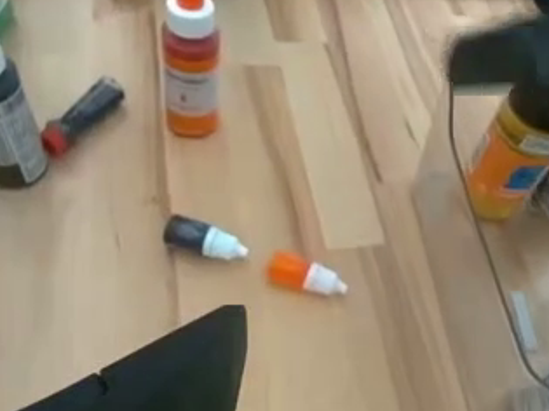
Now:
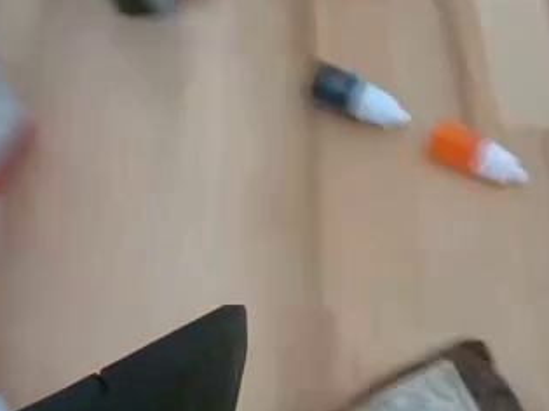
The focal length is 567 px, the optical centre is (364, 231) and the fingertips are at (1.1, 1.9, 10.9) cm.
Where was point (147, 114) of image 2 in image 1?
[22, 270]
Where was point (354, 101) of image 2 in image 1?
[202, 243]
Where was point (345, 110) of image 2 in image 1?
[197, 250]
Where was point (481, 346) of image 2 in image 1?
out of view
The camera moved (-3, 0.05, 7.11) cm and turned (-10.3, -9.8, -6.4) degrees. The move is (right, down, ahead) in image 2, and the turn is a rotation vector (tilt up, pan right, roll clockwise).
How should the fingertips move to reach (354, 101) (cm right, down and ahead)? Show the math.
Match in image 1: (202, 243)
Lens distortion: small
Corrected for the turn = (202, 243) rotated by (10.3, 9.8, 6.4) degrees = (307, 129)
Shift in x = 307 − 354 = -47 px
Pixels from centre = 307 − 364 = -57 px
Depth = (focal length × move right − pixels from centre × move ahead) / shift = (567 × (-3) − (-57) × 7.11) / (-47) = (-1701 − (-405.27)) / (-47) = -1295.73 / (-47) = 27.6 cm
Right of the camera = (x − centre x) × depth / focal length = (354 − 364) × 27.6 / 567 = -0.5 cm
Down from the camera = (y − centre y) × depth / focal length = (101 − 231) × 27.6 / 567 = -6.3 cm
From the fingertips = (right, down, depth) − fingertips = (-0.5, -6.3, 27.6) − (1.1, 1.9, 10.9) = (-1.6, -8.2, 16.7) cm
Between the fingers? no
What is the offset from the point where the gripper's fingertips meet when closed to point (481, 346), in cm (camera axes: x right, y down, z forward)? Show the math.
Match in image 1: out of view, so can't triangulate
Depth by eye ≈ 24.3 cm
Right of the camera = (x − centre x) × depth / focal length = (481 − 364) × 24.3 / 567 = 5.0 cm
Down from the camera = (y − centre y) × depth / focal length = (346 − 231) × 24.3 / 567 = 4.9 cm
From the fingertips = (right, down, depth) − fingertips = (5.0, 4.9, 24.3) − (1.1, 1.9, 10.9) = (3.9, 3.0, 13.4) cm
Between the fingers? no
